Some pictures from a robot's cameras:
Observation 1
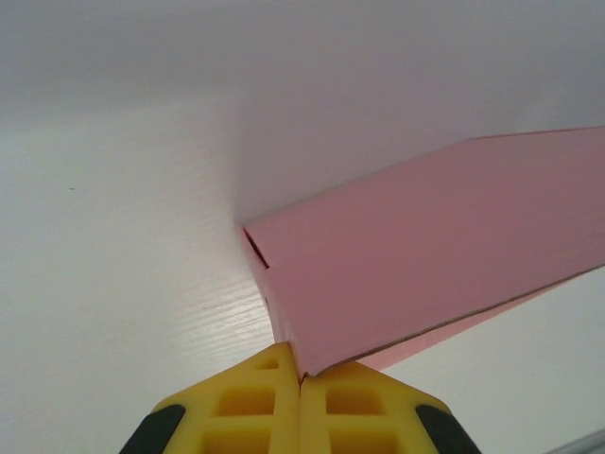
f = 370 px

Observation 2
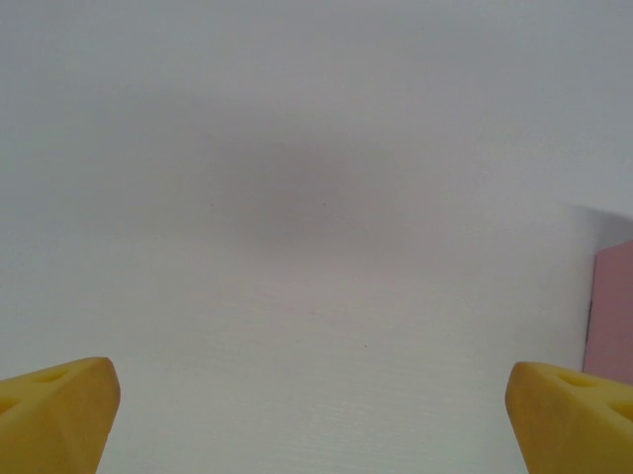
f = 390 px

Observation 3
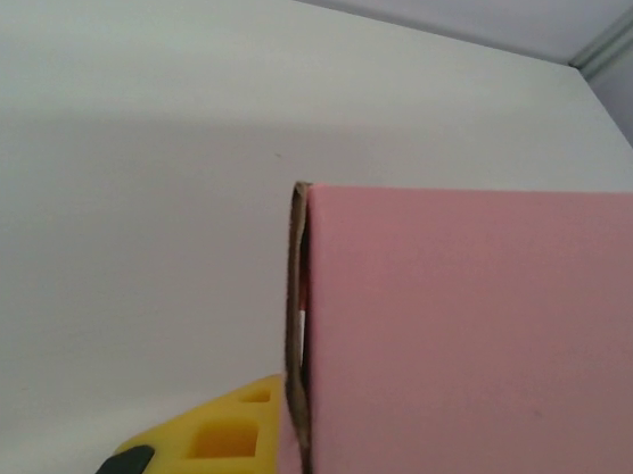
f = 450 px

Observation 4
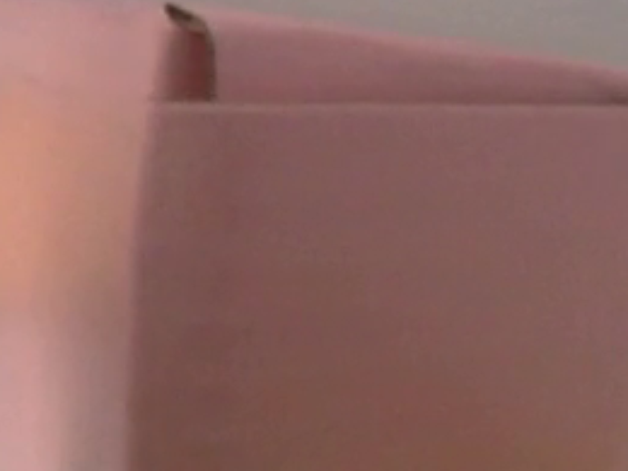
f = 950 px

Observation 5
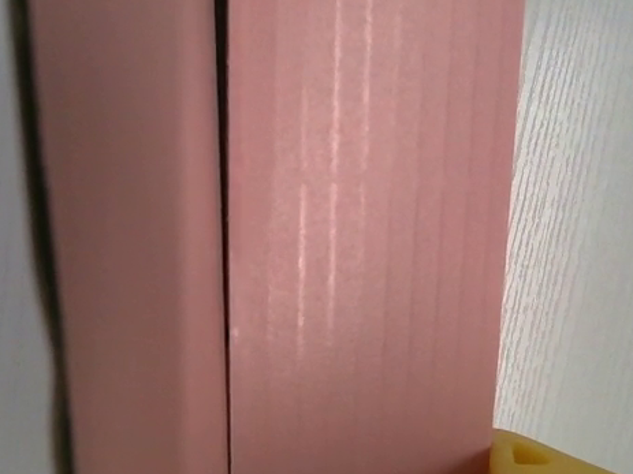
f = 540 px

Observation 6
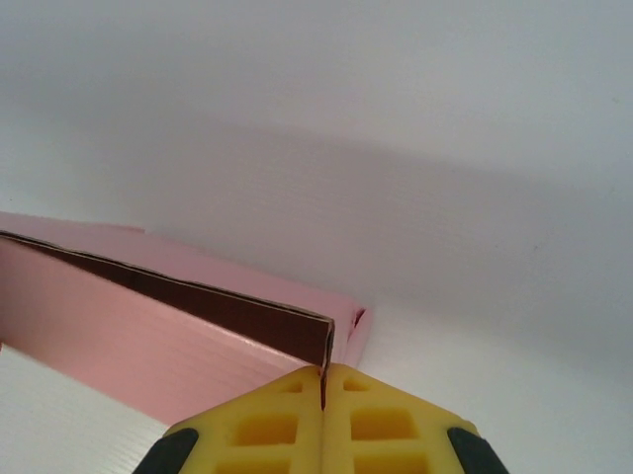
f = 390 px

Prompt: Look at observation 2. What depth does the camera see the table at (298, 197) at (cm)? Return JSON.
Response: {"value_cm": 26}

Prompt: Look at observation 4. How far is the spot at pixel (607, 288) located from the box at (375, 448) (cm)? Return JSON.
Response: {"value_cm": 2}

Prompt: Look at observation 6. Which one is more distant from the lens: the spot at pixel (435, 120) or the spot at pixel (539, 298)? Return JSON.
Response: {"value": "spot at pixel (435, 120)"}

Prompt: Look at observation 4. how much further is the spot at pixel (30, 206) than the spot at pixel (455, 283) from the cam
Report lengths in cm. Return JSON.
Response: {"value_cm": 3}

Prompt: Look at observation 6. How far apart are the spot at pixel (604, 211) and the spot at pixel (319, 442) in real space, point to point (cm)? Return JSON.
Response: {"value_cm": 22}

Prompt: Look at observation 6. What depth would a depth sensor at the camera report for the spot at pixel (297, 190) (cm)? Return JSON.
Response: {"value_cm": 24}

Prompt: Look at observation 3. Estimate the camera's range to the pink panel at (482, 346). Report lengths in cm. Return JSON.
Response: {"value_cm": 6}

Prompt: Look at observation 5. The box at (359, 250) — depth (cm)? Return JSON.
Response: {"value_cm": 6}

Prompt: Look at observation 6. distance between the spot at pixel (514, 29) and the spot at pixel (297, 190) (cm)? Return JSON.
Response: {"value_cm": 17}

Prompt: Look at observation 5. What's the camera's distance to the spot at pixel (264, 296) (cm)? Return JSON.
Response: {"value_cm": 6}

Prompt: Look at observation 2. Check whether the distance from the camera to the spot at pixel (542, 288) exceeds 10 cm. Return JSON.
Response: {"value": true}

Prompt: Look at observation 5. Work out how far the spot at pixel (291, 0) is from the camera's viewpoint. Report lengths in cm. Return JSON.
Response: {"value_cm": 6}

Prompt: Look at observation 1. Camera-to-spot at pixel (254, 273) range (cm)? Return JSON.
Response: {"value_cm": 21}

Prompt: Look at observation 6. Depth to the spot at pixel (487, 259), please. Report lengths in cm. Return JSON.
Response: {"value_cm": 21}

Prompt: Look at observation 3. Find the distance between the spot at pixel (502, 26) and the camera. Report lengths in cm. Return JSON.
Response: {"value_cm": 55}

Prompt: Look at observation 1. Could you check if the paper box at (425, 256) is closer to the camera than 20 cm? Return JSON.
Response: {"value": true}

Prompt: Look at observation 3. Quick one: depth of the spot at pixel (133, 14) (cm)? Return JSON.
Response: {"value_cm": 30}

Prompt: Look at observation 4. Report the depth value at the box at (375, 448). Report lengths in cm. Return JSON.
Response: {"value_cm": 7}

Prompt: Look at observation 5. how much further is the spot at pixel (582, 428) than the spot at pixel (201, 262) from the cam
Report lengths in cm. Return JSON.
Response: {"value_cm": 12}

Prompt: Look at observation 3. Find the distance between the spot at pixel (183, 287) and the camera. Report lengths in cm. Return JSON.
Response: {"value_cm": 22}

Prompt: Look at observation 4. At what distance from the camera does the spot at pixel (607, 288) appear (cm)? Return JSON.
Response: {"value_cm": 7}

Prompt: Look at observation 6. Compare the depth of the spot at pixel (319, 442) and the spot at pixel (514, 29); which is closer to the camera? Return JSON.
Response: {"value": "spot at pixel (319, 442)"}

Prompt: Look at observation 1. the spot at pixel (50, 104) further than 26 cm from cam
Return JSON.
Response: {"value": false}

